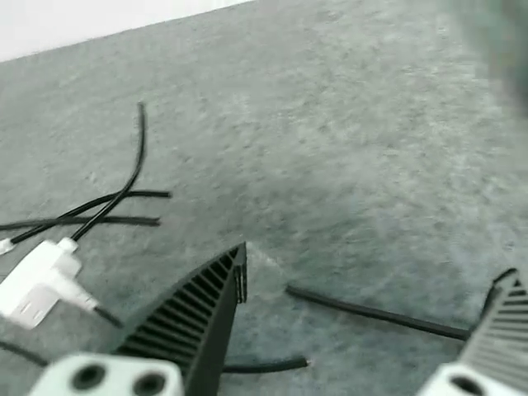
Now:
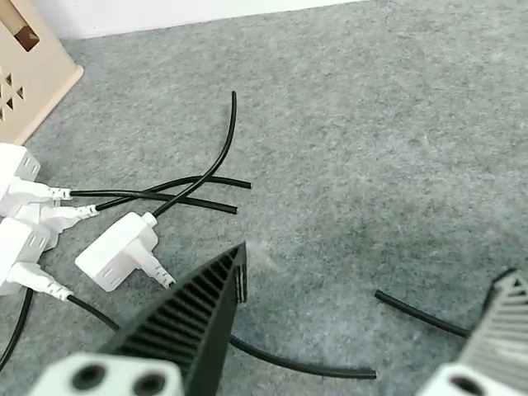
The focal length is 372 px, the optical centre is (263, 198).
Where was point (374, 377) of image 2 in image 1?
[306, 364]
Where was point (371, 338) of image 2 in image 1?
[301, 327]
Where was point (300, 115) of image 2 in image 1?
[213, 117]
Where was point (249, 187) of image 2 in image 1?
[169, 197]
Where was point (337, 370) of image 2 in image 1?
[272, 364]
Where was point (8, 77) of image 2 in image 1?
out of view
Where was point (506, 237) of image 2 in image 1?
[414, 208]
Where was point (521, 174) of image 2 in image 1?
[421, 146]
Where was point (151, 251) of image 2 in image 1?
[74, 277]
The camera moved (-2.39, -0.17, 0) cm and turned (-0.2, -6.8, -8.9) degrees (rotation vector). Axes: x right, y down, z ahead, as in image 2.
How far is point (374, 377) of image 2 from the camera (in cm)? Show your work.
Same point in image 1: (306, 364)
Lens distortion: small
Corrected for the turn = (306, 364) rotated by (0.2, 6.8, 8.9) degrees = (324, 373)
Disparity in x = 324 − 374 = -50 px
Pixels from centre = 324 − 263 = 61 px
Depth = (focal length × move right − pixels from centre × move ahead) ÷ disparity = (372 × (-2.39) − 61 × 0) ÷ (-50) = (-889.08 − 0) ÷ (-50) = -889.08 ÷ (-50) = 17.8 cm
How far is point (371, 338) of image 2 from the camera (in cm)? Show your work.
Same point in image 1: (301, 327)
Lens distortion: small
Corrected for the turn = (301, 327) rotated by (0.2, 6.8, 8.9) degrees = (325, 335)
Disparity in x = 325 − 371 = -46 px
Pixels from centre = 325 − 263 = 62 px
Depth = (focal length × move right − pixels from centre × move ahead) ÷ disparity = (372 × (-2.39) − 62 × 0) ÷ (-46) = (-889.08 − 0) ÷ (-46) = -889.08 ÷ (-46) = 19.3 cm
